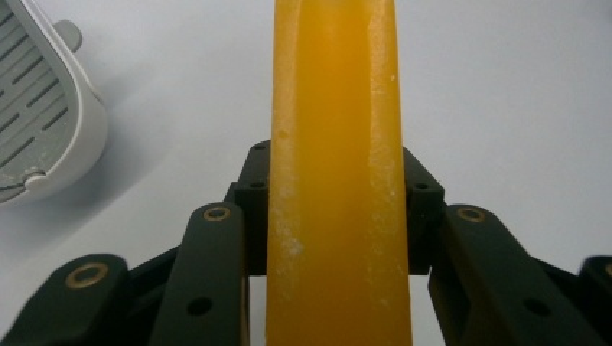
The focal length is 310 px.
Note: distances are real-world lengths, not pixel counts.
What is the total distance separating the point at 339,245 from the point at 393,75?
1.77 inches

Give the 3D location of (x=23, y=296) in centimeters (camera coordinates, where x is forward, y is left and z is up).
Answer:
(17.4, 15.7, -7.0)

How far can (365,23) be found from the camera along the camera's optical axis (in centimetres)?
8.1

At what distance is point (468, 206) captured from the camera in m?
0.08

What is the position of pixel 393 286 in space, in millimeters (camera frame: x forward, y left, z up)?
(69, -20, -25)

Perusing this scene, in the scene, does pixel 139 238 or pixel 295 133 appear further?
pixel 139 238

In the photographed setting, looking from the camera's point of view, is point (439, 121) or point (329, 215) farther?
point (439, 121)

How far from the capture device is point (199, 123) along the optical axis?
0.21 meters

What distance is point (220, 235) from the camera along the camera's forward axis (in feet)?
0.23

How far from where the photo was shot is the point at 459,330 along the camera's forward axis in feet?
0.22

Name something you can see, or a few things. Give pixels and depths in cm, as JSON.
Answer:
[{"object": "slotted dish", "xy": [44, 123], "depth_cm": 16.4}, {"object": "orange bar", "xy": [335, 179], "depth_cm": 7.4}]

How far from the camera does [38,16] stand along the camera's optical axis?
16.1 centimetres

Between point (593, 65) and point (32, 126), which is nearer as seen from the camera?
point (32, 126)

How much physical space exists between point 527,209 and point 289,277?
8.77 inches

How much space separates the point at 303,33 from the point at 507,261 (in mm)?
70

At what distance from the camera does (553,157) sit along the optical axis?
0.23 metres

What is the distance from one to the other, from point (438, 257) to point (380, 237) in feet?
0.07

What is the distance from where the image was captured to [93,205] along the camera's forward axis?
190 millimetres
